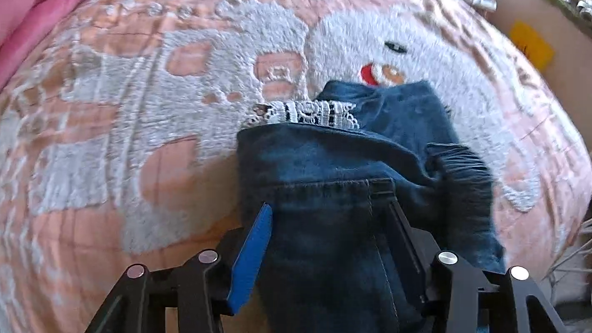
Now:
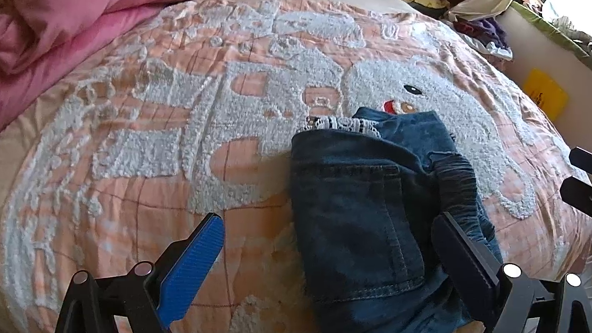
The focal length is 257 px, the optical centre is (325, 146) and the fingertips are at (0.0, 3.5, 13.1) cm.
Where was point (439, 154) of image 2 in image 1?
[441, 147]
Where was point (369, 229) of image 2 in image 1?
[351, 279]
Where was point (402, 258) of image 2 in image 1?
[395, 314]
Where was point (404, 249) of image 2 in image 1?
[398, 301]
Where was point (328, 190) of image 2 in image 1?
[291, 223]
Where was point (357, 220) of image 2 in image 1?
[334, 268]
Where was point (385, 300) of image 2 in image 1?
out of view
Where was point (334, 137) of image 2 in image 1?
[294, 136]
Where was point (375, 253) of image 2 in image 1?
[360, 310]
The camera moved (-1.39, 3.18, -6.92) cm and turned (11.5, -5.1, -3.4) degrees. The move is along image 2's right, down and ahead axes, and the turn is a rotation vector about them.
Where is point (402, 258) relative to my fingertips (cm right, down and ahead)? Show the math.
Same point in image 1: (395, 314)
Lens distortion: too large to triangulate
Depth by eye ≈ 15.3 cm
Right of the camera ≈ 5.1 cm
Down from the camera ≈ 7.4 cm
From the fingertips = (right, down, depth) − fingertips = (5.1, 7.4, 15.3) − (0.0, 3.5, 13.1) = (5.1, 3.9, 2.2) cm
Is that point where the fingertips would close? no
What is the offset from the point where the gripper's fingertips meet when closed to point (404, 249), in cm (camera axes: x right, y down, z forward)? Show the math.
Same point in image 1: (398, 301)
Lens distortion: too large to triangulate
Depth by eye ≈ 15.7 cm
Right of the camera ≈ 5.3 cm
Down from the camera ≈ 6.9 cm
From the fingertips = (right, down, depth) − fingertips = (5.3, 6.9, 15.7) − (0.0, 3.5, 13.1) = (5.3, 3.4, 2.6) cm
Is that point where the fingertips would close? no
